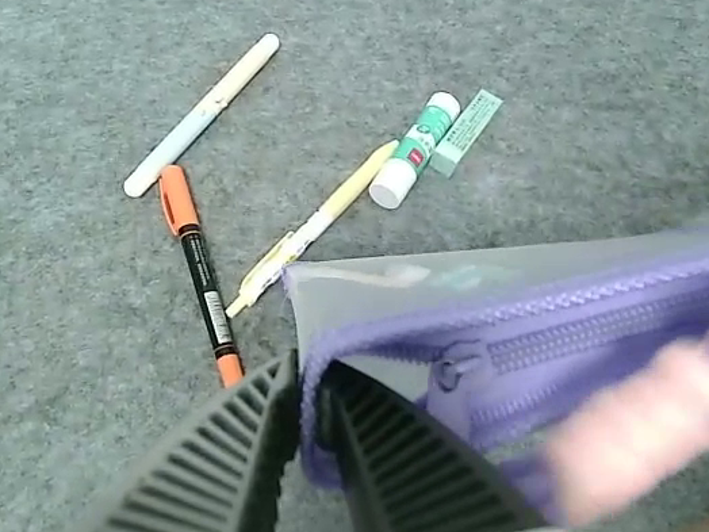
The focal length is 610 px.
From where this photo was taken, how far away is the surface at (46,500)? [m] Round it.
Close to 0.27 m.
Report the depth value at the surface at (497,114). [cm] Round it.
Roughly 39 cm.
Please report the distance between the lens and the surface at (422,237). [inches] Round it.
Roughly 14 in.
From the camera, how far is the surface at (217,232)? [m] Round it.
0.33 m.
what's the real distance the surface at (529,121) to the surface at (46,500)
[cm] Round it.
I'd say 33 cm.
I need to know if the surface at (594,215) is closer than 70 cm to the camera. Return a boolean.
true
